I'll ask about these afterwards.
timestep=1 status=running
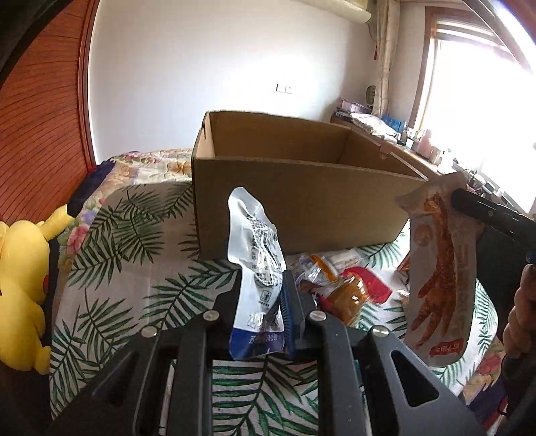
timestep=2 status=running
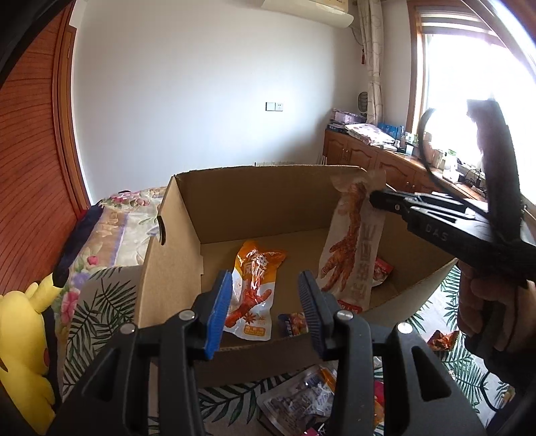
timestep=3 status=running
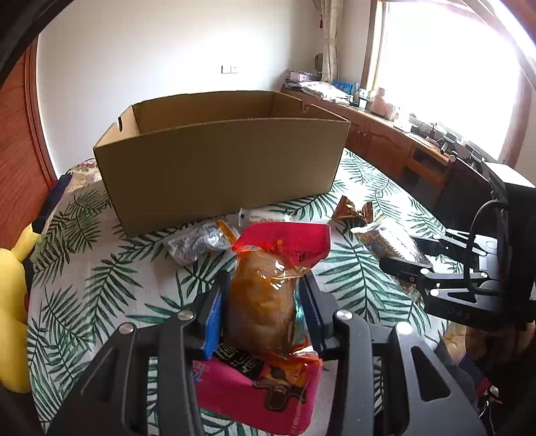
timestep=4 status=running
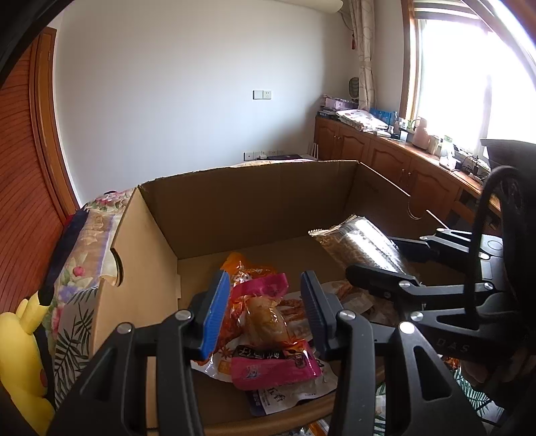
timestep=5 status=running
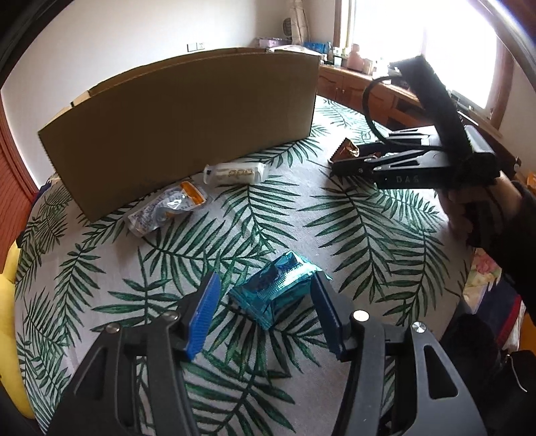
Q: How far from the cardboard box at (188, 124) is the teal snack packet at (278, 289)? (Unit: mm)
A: About 162 millimetres
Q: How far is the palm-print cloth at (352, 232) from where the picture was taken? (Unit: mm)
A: About 170 millimetres
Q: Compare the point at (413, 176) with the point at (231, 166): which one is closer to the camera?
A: The point at (413, 176)
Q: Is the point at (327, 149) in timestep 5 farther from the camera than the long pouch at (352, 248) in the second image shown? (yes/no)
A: Yes
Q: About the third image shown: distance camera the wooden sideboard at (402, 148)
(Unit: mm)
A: About 1029 millimetres
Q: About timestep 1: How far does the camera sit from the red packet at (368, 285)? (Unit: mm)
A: About 194 millimetres
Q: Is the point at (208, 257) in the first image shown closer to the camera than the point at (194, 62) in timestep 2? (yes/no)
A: Yes
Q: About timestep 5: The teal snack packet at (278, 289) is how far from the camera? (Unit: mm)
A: About 124 millimetres
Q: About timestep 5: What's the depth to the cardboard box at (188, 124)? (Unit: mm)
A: About 167 millimetres
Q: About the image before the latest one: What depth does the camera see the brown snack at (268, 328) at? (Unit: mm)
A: About 163 millimetres
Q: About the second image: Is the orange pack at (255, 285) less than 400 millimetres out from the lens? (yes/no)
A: Yes
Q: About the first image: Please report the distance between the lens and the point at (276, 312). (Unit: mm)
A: About 99 millimetres
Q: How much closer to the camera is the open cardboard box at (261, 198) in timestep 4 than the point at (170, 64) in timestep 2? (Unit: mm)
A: 929 millimetres
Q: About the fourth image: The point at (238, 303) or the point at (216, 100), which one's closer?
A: The point at (238, 303)
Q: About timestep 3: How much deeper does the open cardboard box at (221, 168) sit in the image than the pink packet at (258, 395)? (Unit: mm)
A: About 144 millimetres
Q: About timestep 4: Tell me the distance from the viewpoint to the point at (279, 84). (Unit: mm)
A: About 1578 millimetres
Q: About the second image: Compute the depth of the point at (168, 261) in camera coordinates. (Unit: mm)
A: About 168 millimetres
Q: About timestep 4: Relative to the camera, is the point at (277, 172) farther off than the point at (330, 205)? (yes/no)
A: No
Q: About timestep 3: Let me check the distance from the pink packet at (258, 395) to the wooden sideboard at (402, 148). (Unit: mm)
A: About 1400 millimetres
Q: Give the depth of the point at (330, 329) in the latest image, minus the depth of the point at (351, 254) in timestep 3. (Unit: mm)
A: -158 millimetres
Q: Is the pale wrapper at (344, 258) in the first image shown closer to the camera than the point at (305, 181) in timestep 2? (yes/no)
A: Yes
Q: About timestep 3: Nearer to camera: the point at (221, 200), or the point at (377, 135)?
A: The point at (221, 200)
